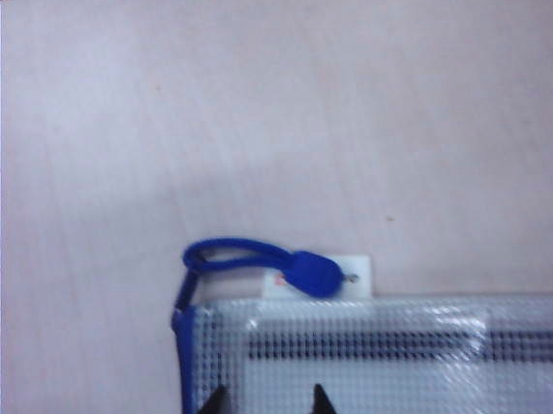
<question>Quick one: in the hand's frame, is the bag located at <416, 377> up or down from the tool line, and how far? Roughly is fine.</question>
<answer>4 cm down</answer>
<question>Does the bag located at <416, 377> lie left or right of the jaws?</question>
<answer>Right</answer>
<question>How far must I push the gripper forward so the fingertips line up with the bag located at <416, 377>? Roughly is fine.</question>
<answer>Roughly 4 cm</answer>
